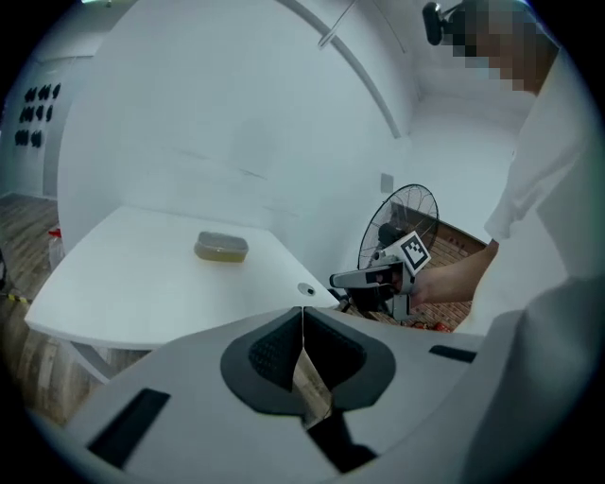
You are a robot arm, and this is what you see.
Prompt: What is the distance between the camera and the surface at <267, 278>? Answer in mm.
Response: 447 mm

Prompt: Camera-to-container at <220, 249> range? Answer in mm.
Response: 395 mm

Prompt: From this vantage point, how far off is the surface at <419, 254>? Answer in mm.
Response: 224 mm

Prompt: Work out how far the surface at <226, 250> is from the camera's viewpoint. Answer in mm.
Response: 405 mm

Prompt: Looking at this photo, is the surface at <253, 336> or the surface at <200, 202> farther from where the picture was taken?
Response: the surface at <200, 202>

